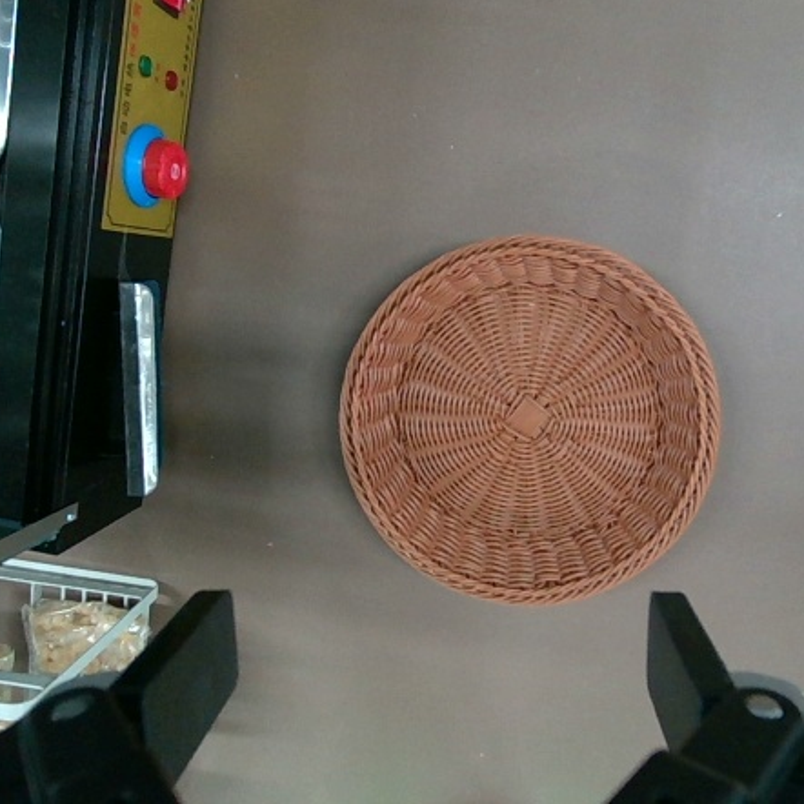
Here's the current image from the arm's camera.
The basket seen at (530, 421): nearer than 23 cm to the end effector's fingertips?
a. Yes b. No
b. No
